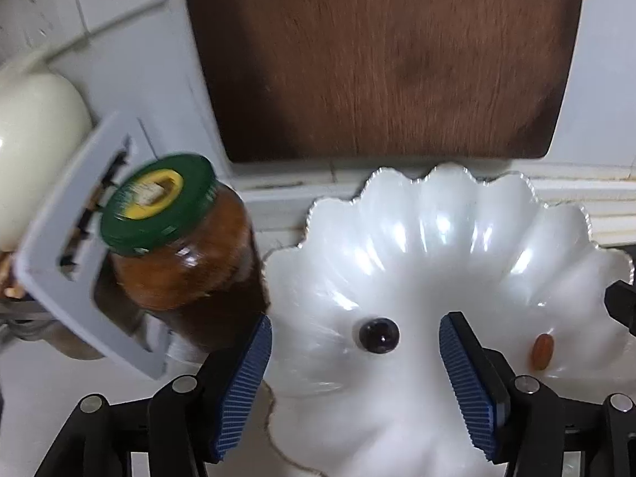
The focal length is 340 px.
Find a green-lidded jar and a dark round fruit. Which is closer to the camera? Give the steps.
Green-lidded jar: at (175, 236), depth ≈ 16.3 cm
Dark round fruit: at (379, 335), depth ≈ 23.2 cm
Depths: 16.3 < 23.2
Answer: green-lidded jar
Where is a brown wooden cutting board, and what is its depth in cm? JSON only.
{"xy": [382, 8], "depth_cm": 17.8}
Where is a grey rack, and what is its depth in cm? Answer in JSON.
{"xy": [75, 264], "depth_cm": 16.1}
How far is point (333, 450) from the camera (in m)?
0.171
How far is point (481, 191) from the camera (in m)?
0.289
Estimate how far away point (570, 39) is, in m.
0.176
